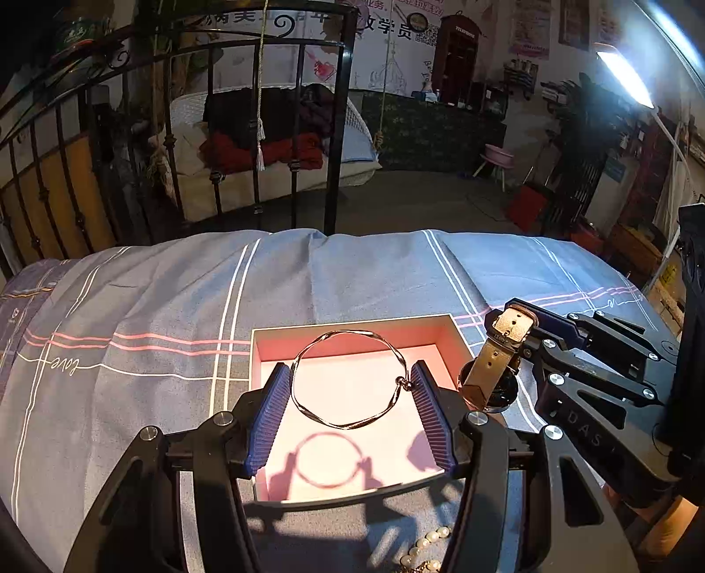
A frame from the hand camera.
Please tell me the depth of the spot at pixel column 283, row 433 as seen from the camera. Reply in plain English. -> Roughly 20.8 centimetres from the viewpoint.
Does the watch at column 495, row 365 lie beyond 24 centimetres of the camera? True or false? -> False.
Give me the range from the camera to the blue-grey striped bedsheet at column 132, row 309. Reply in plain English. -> 26.0 centimetres from the camera.
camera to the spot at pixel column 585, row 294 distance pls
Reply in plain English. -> It's roughly 39.9 centimetres from the lens.
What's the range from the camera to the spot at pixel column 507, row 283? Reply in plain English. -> It's roughly 38.7 centimetres from the lens.
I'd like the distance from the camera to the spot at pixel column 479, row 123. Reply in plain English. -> Somewhere near 222.4 centimetres.
